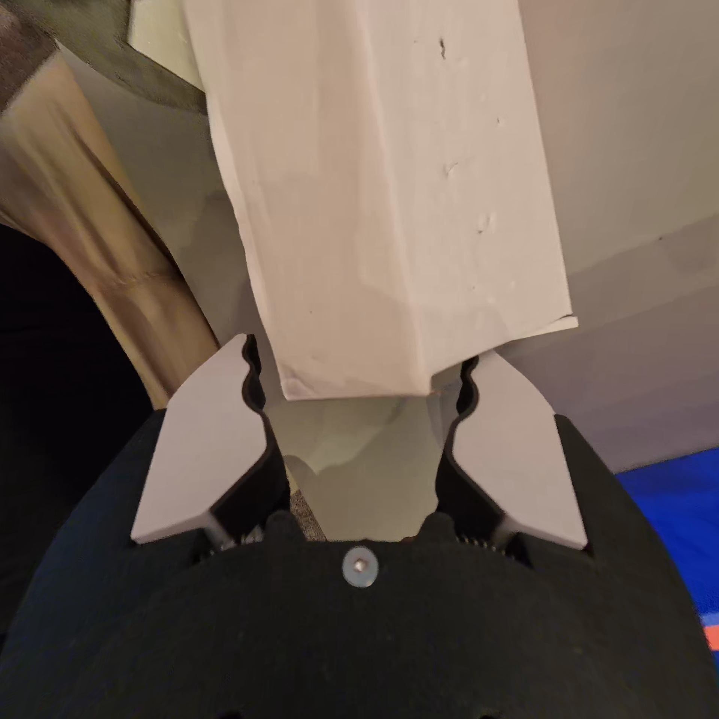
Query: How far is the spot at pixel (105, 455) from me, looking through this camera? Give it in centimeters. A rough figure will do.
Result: 20
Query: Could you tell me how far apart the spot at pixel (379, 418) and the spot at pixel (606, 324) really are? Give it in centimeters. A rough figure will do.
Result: 15
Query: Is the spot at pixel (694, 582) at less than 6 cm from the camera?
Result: nope
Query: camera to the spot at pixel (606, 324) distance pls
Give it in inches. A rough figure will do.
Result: 7
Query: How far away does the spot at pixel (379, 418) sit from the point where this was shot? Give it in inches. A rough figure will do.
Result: 8
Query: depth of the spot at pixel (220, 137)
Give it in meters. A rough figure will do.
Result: 0.11
